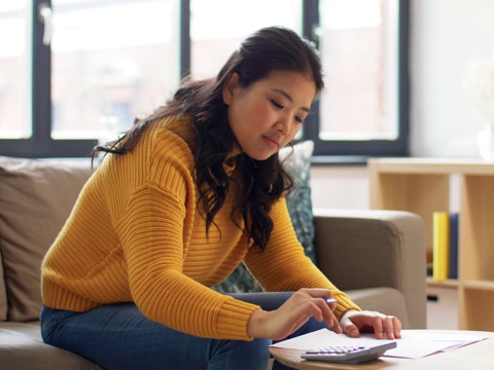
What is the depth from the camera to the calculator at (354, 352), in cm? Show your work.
Opposite edges: (300, 357), (396, 347)
Real span across the view ≈ 14.5 cm
Apparent span = √((396 - 300)² + (357 - 347)²) = 97 px
Focal length ≈ 960 px
Depth = focal length × real span / apparent span = 960 × 14.5 / 97 = 143.5 cm
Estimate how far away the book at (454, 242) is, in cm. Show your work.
Opposite edges: (454, 213), (453, 279)
Real span across the view ≈ 22.4 cm
Apparent span = √((454 - 453)² + (279 - 213)²) = 66 px
Depth = focal length × real span / apparent span = 960 × 22.4 / 66 = 325.8 cm
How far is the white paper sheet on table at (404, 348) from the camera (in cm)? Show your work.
Opposite edges: (278, 342), (468, 345)
Real span across the view ≈ 31.8 cm
Apparent span = √((468 - 278)² + (345 - 342)²) = 190 px
Depth = focal length × real span / apparent span = 960 × 31.8 / 190 = 160.7 cm
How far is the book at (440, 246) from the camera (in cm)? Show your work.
Opposite edges: (441, 211), (440, 281)
Real span across the view ≈ 23.8 cm
Apparent span = √((441 - 440)² + (281 - 211)²) = 70 px
Depth = focal length × real span / apparent span = 960 × 23.8 / 70 = 326.4 cm
